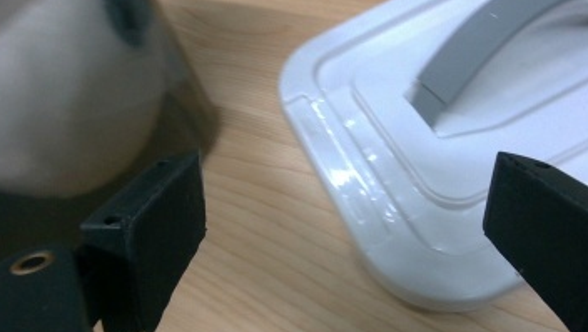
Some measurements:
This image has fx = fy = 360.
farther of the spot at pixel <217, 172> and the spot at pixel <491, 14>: the spot at pixel <217, 172>
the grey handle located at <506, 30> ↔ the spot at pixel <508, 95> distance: 38 mm
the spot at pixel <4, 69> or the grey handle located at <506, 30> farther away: the grey handle located at <506, 30>
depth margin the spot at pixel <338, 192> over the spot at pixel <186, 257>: 83 mm
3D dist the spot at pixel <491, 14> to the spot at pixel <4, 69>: 189 mm
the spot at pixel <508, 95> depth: 176 mm
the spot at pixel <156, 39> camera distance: 161 mm
